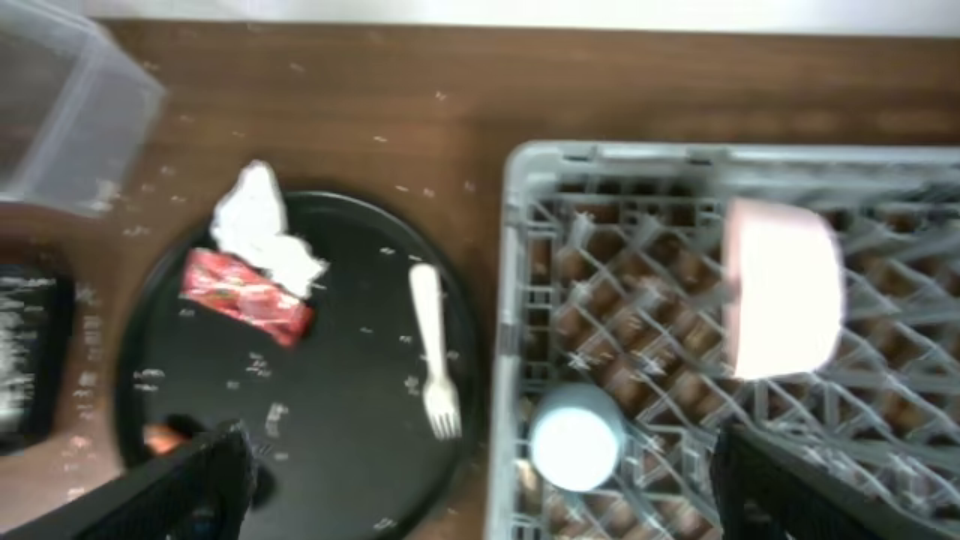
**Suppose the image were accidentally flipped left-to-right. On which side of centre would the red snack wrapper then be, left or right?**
Right.

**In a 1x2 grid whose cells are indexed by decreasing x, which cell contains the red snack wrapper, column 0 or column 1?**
Column 1.

